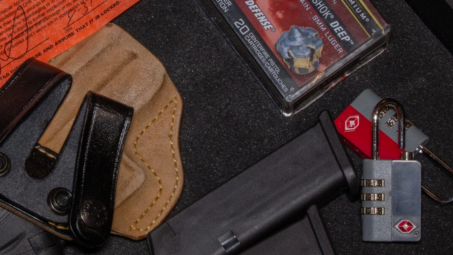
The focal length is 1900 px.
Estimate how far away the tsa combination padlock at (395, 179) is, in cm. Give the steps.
Edges: (391, 98), (390, 241)
Real size ≈ 7.5 cm
Size in the image = √((391 - 390)² + (241 - 98)²) = 143 px
Depth = focal length · real size / size in the image = 1900 · 7.5 / 143 = 99.7 cm
